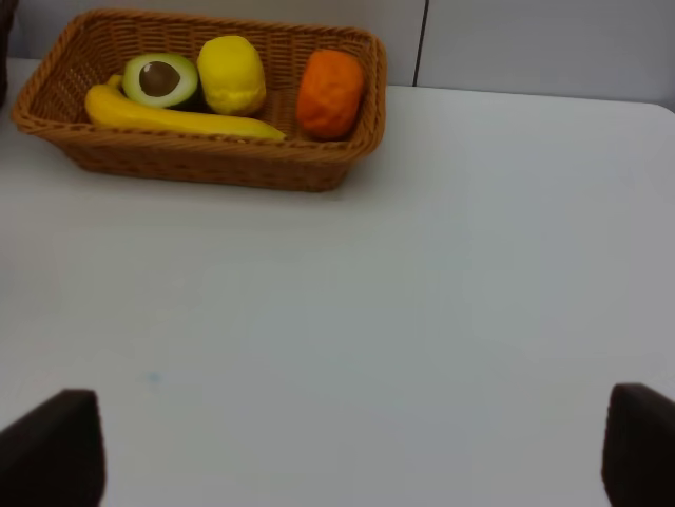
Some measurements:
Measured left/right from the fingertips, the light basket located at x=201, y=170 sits 11.7 cm left.
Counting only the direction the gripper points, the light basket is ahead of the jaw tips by 42.4 cm.
